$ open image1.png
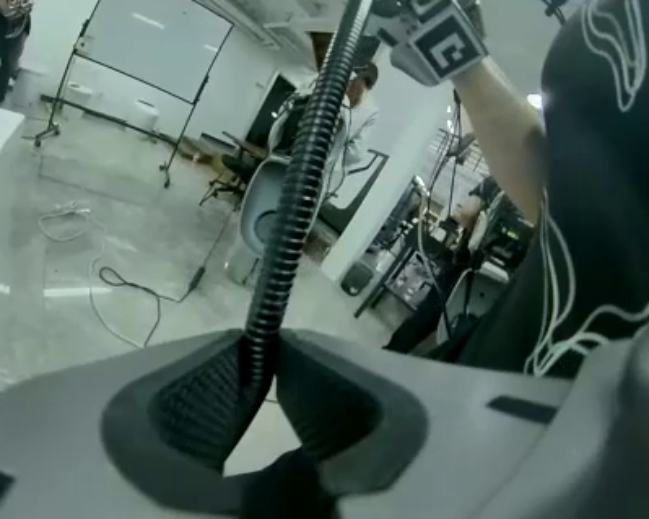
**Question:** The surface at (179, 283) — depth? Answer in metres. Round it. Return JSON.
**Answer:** {"result_m": 1.1}

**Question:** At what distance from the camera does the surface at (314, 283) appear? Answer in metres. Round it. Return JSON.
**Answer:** {"result_m": 2.2}

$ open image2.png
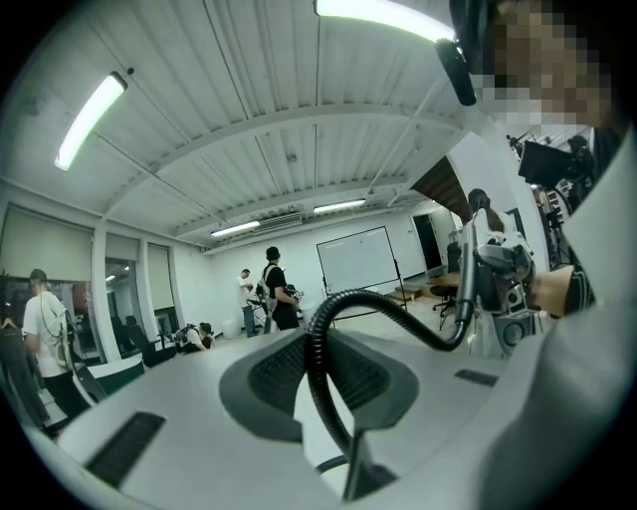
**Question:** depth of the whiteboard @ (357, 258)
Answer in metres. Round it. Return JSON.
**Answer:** {"result_m": 2.3}

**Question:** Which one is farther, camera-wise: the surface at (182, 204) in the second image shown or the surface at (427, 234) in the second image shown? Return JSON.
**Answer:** {"result": "surface at (427, 234) in the second image shown"}

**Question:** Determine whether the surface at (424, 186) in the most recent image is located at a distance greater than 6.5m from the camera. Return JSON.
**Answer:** {"result": false}

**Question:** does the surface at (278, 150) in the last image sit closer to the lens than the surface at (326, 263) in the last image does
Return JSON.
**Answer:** {"result": true}

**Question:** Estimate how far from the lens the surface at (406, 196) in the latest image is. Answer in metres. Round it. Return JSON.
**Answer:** {"result_m": 3.8}

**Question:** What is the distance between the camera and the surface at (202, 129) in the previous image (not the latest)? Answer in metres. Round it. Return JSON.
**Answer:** {"result_m": 3.7}

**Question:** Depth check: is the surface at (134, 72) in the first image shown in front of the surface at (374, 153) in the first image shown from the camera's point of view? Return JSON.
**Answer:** {"result": true}

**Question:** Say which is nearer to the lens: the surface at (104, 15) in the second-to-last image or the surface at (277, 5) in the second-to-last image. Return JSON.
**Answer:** {"result": "surface at (104, 15) in the second-to-last image"}

